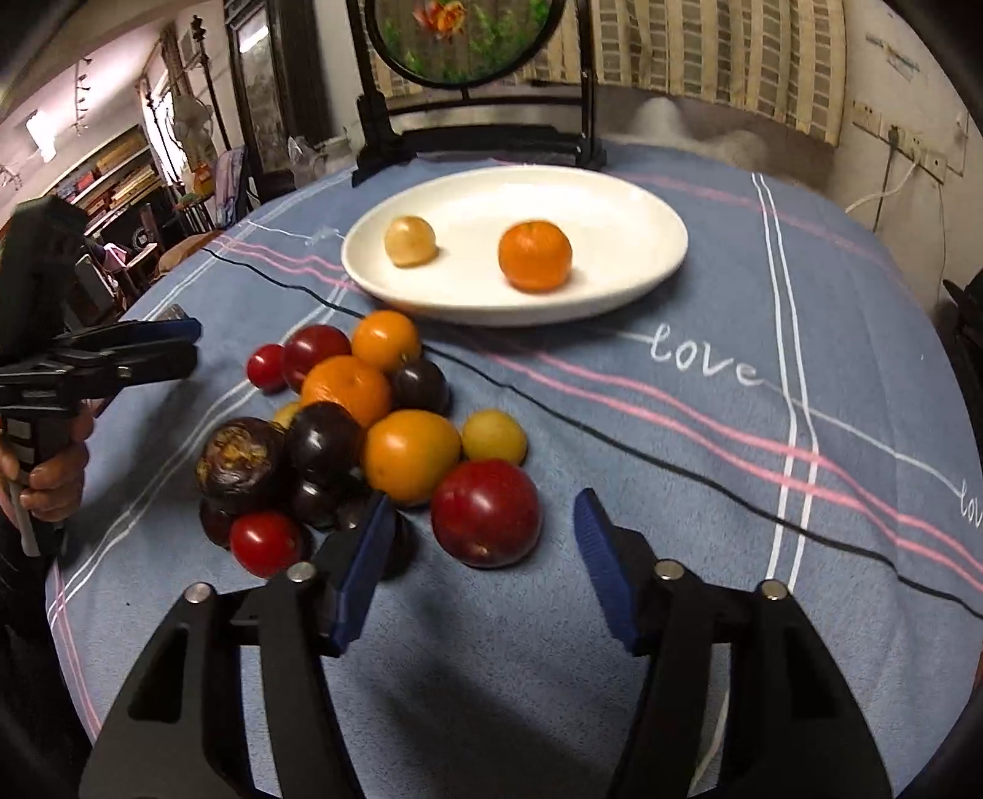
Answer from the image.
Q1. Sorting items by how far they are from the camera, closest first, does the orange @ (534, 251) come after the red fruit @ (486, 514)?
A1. yes

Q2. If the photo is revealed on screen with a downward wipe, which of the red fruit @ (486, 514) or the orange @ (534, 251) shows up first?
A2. the orange

